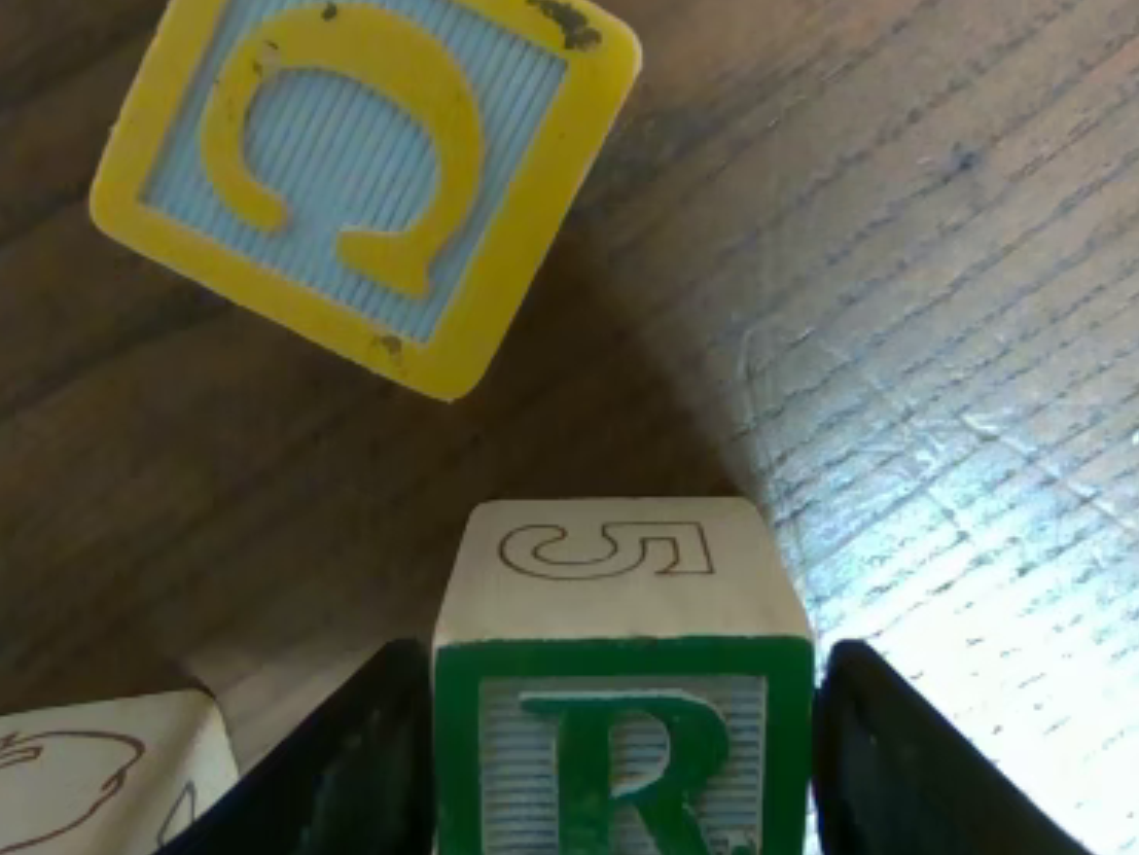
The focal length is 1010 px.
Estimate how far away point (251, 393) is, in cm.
10.1
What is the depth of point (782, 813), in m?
0.08
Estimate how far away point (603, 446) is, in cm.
10.4
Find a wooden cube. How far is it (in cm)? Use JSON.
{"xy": [625, 646], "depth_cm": 7.5}
